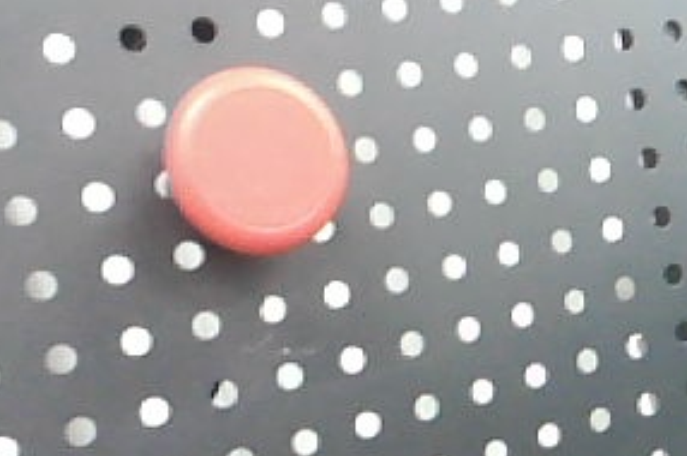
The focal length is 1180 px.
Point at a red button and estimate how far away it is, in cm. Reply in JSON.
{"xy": [258, 166], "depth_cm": 25.1}
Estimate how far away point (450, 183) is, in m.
0.295
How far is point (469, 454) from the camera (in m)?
0.298
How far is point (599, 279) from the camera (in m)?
0.315
